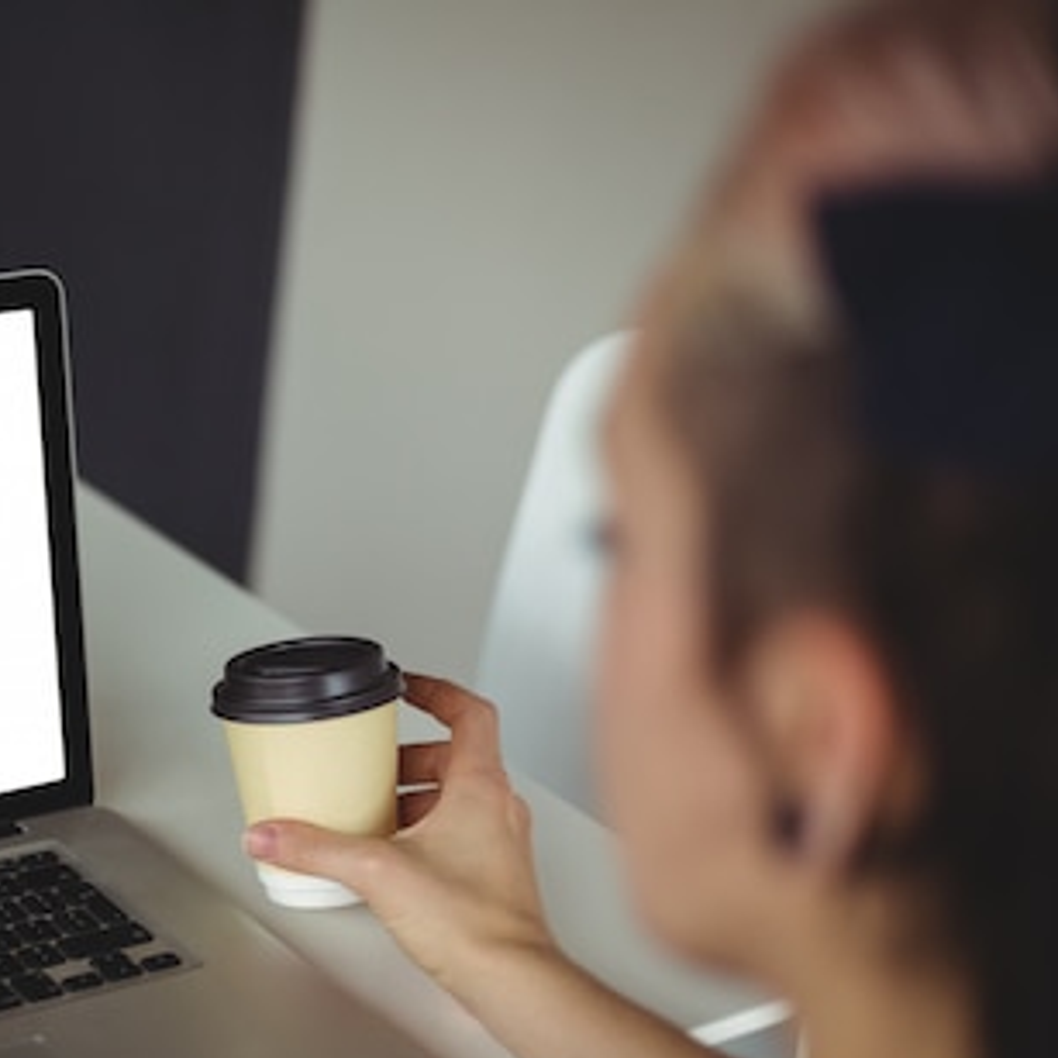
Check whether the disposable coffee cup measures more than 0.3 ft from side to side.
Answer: No
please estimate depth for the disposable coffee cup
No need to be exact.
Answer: Roughly 6 ft
